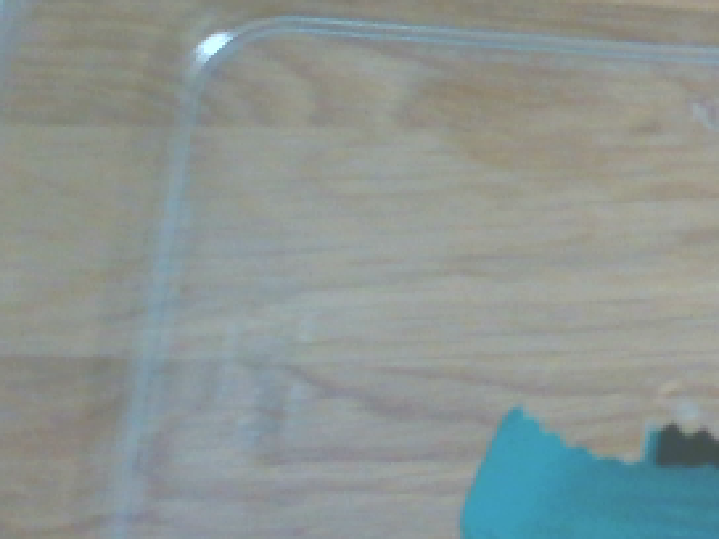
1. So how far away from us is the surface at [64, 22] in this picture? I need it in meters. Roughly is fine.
~0.36 meters
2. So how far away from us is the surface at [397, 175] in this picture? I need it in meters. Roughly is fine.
~0.34 meters
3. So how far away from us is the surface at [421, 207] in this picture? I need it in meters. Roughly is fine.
~0.34 meters
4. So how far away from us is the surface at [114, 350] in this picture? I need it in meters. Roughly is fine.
~0.35 meters
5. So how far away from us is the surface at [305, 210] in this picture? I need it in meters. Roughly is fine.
~0.34 meters
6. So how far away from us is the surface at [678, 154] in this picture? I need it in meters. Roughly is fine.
~0.34 meters
